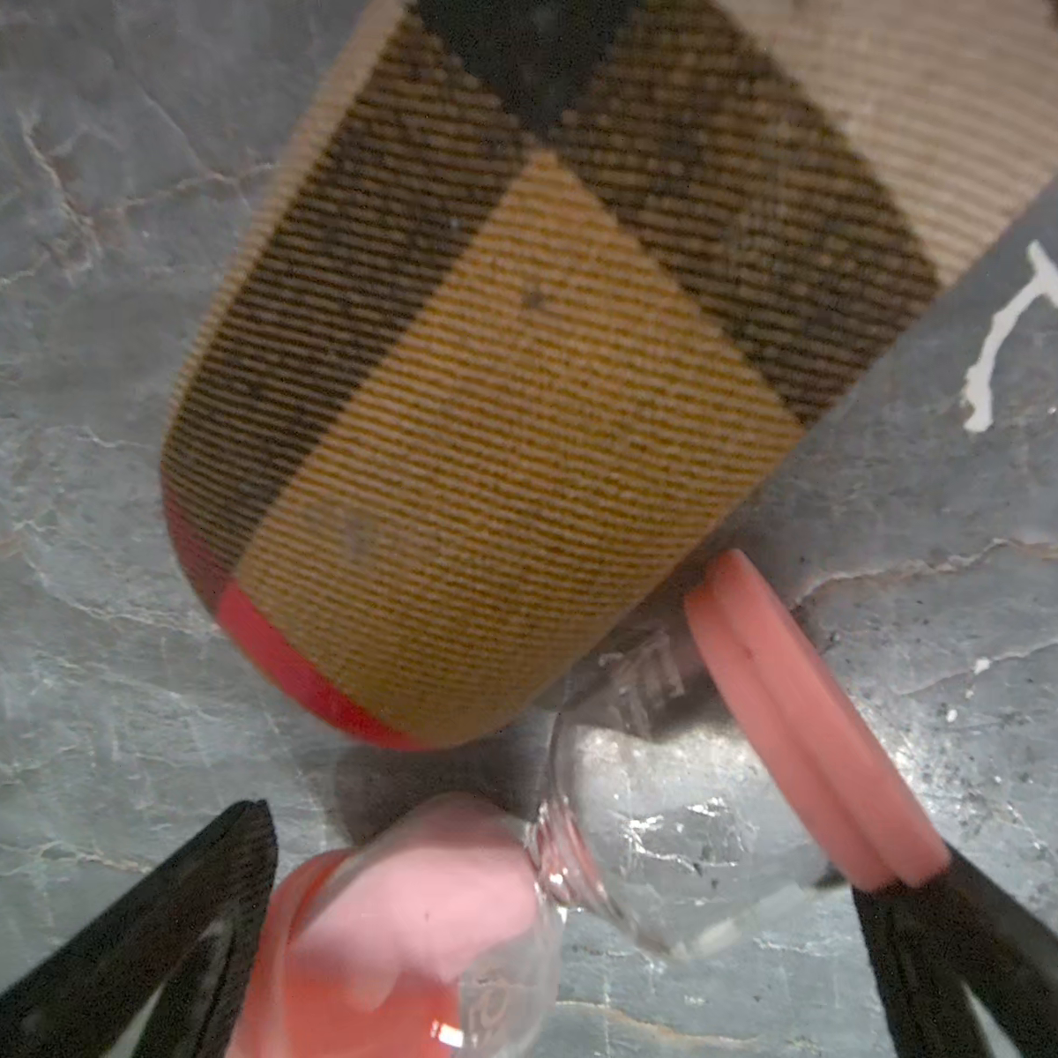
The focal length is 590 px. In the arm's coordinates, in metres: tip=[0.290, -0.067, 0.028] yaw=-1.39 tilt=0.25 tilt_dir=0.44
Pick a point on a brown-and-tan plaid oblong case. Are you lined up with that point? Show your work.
Brown-and-tan plaid oblong case: at (512, 393)
Where the gripper would land: (567, 774)
Error right in the image ≈ -0.003 m
Error up in the image ≈ 0.068 m
Image right, in the arm's axes = (cos(yaw), sin(yaw)) = (cos(-1.39), sin(-1.39)) = (0.180, -0.984)
Image up, in the arm's axes = (-sin(yaw), cos(yaw)) = (0.984, 0.180)
Move = error right × image right + error up × image up = -0.003 × (0.180, -0.984) + 0.068 × (0.984, 0.180) = (0.066, 0.015) m
Goal = tip + move = (0.290, -0.067) + (0.066, 0.015) = (0.356, -0.052) m
Distance to move = √(0.066² + 0.015²) = 0.068 m
Lined up (within 0.02 m)? 0.068 ≥ 0.02, so no
